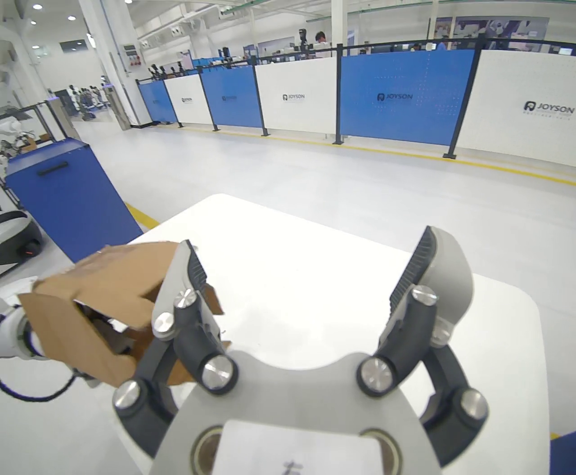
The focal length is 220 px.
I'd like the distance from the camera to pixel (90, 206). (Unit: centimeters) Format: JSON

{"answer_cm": 116.8}

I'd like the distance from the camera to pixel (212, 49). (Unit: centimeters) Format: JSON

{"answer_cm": 506.3}

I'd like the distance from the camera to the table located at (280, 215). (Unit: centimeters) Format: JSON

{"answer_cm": 72.2}

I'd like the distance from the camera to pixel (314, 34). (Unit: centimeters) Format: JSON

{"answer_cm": 409.8}

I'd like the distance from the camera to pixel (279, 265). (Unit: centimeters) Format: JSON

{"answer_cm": 54.2}

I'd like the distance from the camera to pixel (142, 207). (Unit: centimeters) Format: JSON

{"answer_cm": 231.1}

